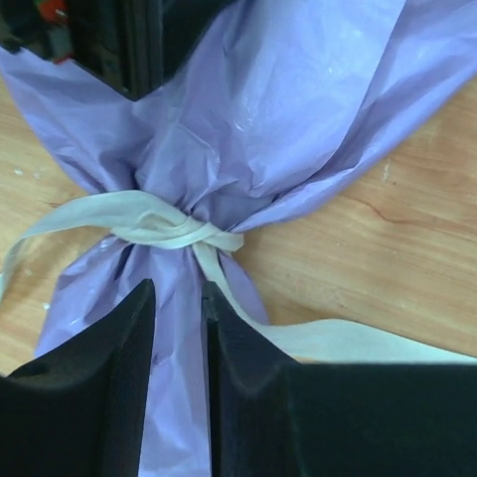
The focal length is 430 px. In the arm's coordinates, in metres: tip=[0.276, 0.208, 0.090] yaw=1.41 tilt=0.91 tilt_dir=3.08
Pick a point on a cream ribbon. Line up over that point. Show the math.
Cream ribbon: at (139, 218)
Spot straight below the gripper: (191, 285)
Gap right in the picture ≈ -0.021 m
Gap up in the picture ≈ 0.028 m
Picture right, in the arm's axes = (cos(yaw), sin(yaw)) = (cos(1.41), sin(1.41)) = (0.160, 0.987)
Picture up, in the arm's axes = (-sin(yaw), cos(yaw)) = (-0.987, 0.160)
Move = gap right · picture right + gap up · picture up = -0.021 · (0.160, 0.987) + 0.028 · (-0.987, 0.160) = (-0.031, -0.016) m
Goal = tip + move = (0.276, 0.208) + (-0.031, -0.016) = (0.245, 0.192) m
Length of the move = √((-0.031)² + (-0.016)²) = 0.035 m
Lined up already (within 0.02 m)? 0.035 ≥ 0.02, so no
